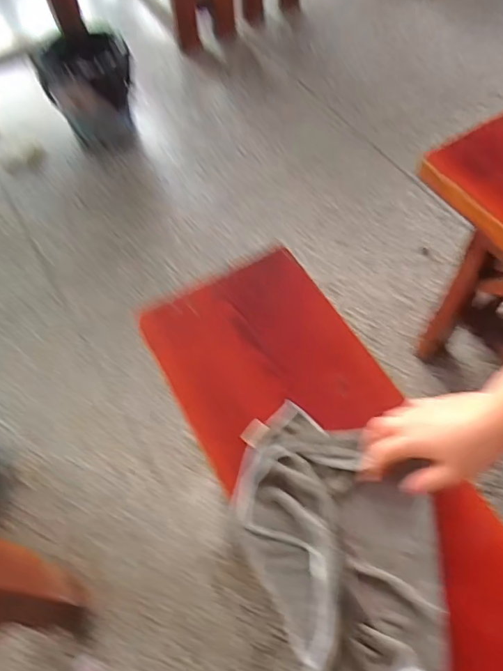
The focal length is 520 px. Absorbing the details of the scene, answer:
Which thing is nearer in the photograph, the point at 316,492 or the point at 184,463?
the point at 316,492

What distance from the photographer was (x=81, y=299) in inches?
47.37

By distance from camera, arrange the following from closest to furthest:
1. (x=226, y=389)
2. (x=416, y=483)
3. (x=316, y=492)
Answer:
(x=416, y=483), (x=316, y=492), (x=226, y=389)

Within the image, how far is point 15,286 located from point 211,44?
87.7 cm

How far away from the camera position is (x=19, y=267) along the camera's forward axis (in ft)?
4.03

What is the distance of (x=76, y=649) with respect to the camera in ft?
2.78

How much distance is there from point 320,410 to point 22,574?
1.387 ft

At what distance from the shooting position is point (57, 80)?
1212 mm

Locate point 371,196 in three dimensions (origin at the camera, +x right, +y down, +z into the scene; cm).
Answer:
(30.9, -35.7, 135.6)

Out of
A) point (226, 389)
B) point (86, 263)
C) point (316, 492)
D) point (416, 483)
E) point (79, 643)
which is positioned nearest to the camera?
point (416, 483)

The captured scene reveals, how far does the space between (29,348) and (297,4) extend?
4.405ft

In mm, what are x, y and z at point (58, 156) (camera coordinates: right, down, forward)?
(-485, -451, 1323)

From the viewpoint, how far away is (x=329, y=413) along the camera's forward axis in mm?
574

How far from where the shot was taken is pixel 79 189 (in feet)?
4.31

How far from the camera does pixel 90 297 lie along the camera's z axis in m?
1.21

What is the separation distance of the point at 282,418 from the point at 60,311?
2.581ft

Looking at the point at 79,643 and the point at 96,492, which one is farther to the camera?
the point at 96,492

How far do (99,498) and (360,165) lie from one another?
1031 millimetres

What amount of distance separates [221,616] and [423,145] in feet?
3.97

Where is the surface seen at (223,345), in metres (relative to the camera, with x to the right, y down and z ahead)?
(-0.034, 0.012, 0.626)

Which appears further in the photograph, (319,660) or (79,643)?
(79,643)

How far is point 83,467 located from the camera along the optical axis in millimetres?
1003
